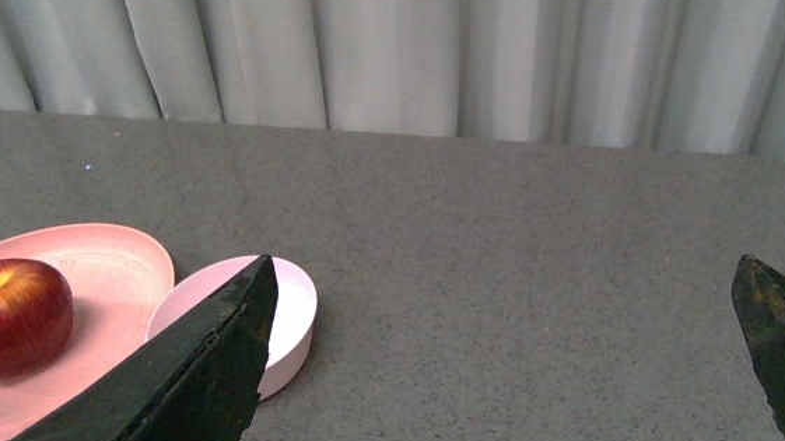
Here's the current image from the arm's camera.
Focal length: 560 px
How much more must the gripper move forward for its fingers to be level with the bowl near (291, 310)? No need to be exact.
24 cm

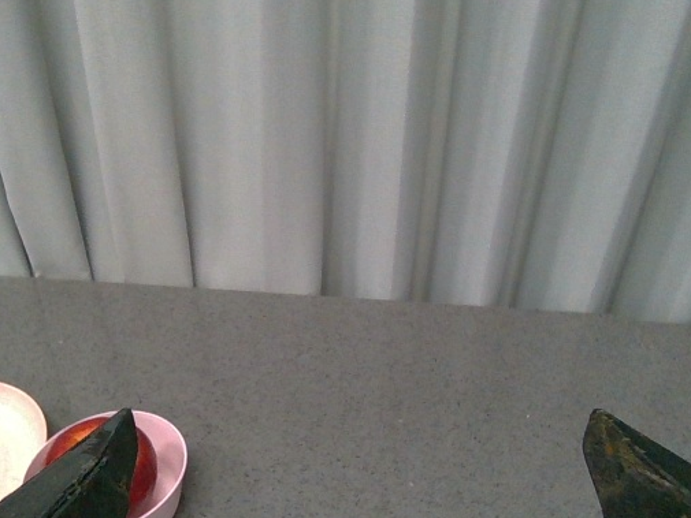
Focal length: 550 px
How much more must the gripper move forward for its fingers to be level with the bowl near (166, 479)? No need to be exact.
22 cm

